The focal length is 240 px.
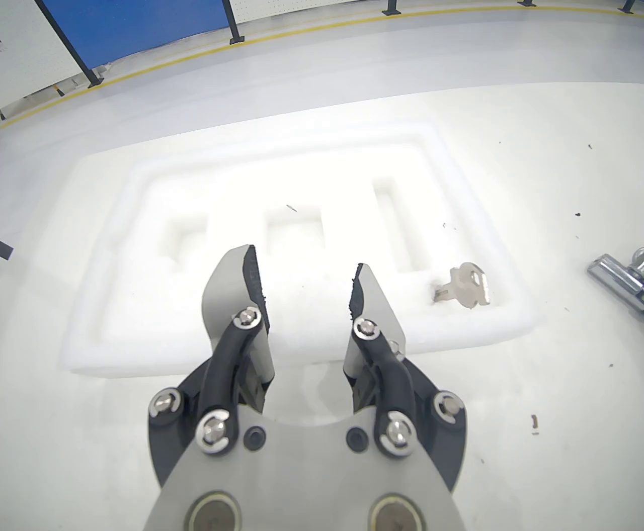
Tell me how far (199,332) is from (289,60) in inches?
88.91

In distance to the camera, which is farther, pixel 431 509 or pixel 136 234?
pixel 136 234

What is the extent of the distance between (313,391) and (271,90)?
1.914 m

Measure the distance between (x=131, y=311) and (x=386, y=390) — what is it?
0.581ft

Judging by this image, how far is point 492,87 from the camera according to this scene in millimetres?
315

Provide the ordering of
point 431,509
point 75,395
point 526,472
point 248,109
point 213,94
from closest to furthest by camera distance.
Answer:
point 431,509
point 526,472
point 75,395
point 248,109
point 213,94

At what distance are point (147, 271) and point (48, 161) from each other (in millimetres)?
2281

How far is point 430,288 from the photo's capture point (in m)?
0.154

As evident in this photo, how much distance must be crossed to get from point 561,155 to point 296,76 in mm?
1866

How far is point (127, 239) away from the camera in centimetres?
19.8

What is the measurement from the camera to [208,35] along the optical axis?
200.7 centimetres

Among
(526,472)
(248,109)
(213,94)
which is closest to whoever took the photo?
(526,472)

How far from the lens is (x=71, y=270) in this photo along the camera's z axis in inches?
9.25

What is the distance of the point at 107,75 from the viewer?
2077mm

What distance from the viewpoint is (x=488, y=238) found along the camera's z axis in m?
0.159

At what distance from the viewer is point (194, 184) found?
222 millimetres

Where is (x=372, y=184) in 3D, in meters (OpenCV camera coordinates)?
(0.056, -0.073, 0.207)

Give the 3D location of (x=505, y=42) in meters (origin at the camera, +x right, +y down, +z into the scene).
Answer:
(1.485, -1.703, 1.604)

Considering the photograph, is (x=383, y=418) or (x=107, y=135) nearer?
(x=383, y=418)

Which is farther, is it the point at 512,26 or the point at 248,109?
the point at 512,26

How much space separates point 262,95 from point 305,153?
1708 millimetres

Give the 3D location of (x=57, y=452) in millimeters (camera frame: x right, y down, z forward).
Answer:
(-186, 136, 156)

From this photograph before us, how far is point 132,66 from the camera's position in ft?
6.768
